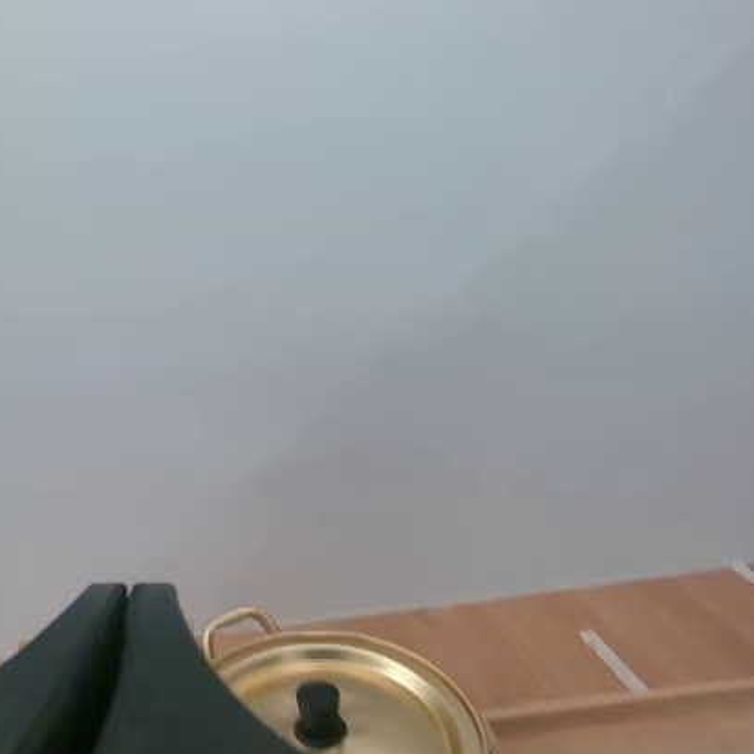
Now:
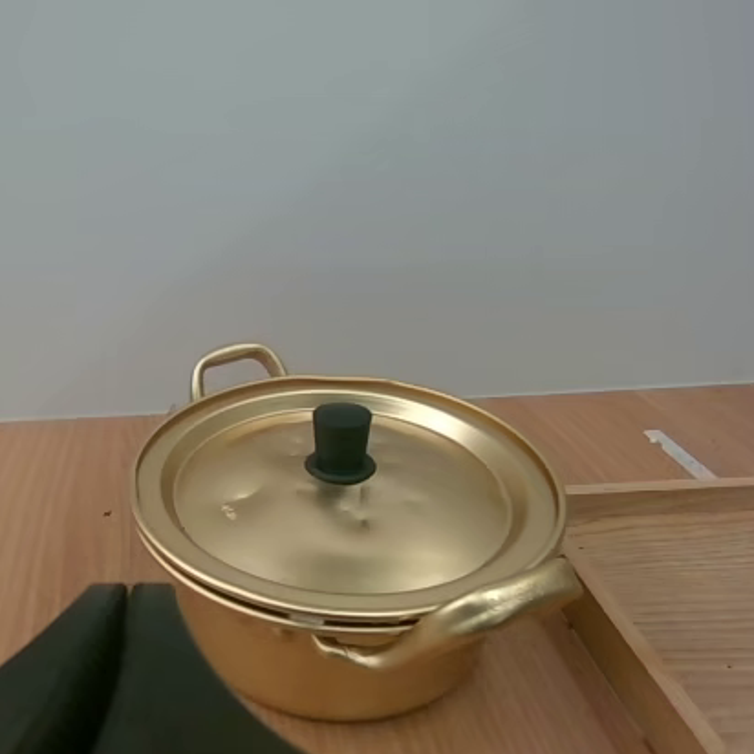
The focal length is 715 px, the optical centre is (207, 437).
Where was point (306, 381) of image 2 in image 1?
[295, 637]
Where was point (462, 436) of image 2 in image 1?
[415, 686]
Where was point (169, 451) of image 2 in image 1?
hidden
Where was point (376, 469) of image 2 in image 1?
[347, 731]
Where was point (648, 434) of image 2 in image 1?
[584, 636]
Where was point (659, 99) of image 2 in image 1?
[550, 378]
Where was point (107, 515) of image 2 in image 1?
hidden
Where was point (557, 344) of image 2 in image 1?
[502, 558]
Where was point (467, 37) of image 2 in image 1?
[396, 349]
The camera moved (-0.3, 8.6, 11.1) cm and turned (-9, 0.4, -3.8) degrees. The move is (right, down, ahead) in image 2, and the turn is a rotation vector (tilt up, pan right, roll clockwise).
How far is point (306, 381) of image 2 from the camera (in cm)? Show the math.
Same point in image 1: (295, 637)
Lens distortion: small
Corrected for the turn = (295, 637) rotated by (9, -0.4, 3.8) degrees = (278, 525)
Parallax in y = 525 - 381 = 144 px
Pixels from centre = 525 - 437 = 88 px
Depth = (focal length * move down - pixels from centre * move ahead) / parallax = (715 * 8.6 - 88 * 11.1) / 144 = (6149 - 976.8) / 144 = 5172.2 / 144 = 35.9 cm
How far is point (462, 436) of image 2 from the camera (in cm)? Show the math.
Same point in image 1: (415, 686)
Lens distortion: small
Corrected for the turn = (415, 686) rotated by (9, -0.4, 3.8) degrees = (388, 578)
Parallax in y = 578 - 436 = 142 px
Pixels from centre = 578 - 437 = 141 px
Depth = (focal length * move down - pixels from centre * move ahead) / parallax = (715 * 8.6 - 141 * 11.1) / 142 = (6149 - 1565.1) / 142 = 4583.9 / 142 = 32.3 cm
